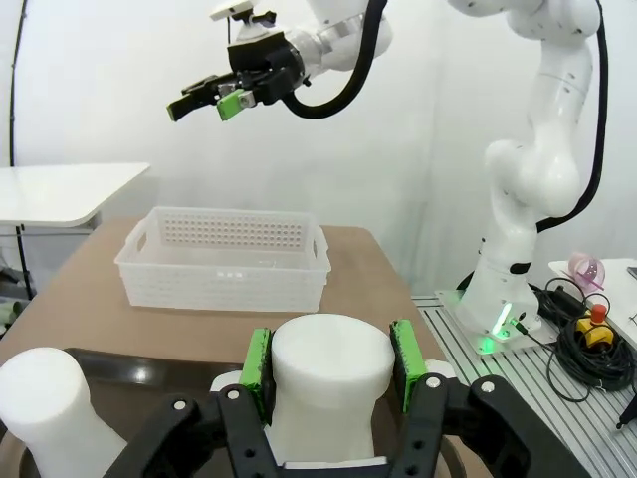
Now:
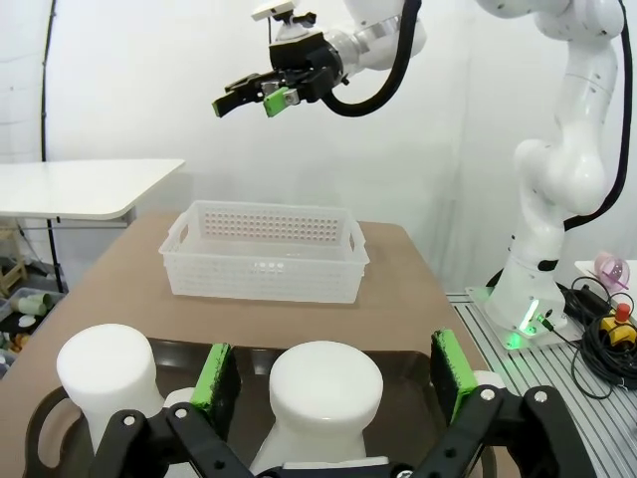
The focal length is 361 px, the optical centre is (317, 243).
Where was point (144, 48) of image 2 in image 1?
[112, 50]
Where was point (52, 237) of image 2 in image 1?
[21, 244]
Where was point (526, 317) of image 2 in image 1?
[498, 320]
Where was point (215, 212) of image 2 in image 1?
[176, 219]
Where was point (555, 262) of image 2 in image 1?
[528, 265]
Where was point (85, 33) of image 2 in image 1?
[54, 35]
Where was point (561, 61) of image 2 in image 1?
[535, 60]
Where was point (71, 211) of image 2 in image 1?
[34, 218]
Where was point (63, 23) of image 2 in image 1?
[33, 24]
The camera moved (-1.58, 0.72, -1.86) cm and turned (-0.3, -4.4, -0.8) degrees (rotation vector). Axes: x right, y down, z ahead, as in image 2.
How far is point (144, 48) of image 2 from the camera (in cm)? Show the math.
In image 1: (112, 50)
Lens distortion: too large to triangulate
Estimated depth ≈ 118.5 cm
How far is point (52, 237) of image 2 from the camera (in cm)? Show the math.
In image 1: (21, 244)
Lens distortion: too large to triangulate
Estimated depth ≈ 149.2 cm
